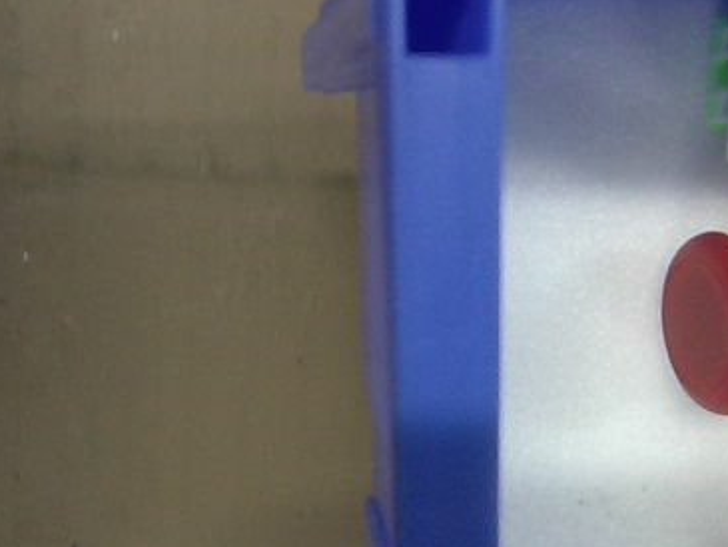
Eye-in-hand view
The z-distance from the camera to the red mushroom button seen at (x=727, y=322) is 23.1 centimetres.
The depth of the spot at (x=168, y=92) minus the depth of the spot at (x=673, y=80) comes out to 4.2 centimetres.
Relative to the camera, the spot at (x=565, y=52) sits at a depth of 24.6 centimetres.
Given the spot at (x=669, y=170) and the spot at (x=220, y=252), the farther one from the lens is the spot at (x=220, y=252).
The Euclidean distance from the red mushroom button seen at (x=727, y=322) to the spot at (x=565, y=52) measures 8.2 centimetres.
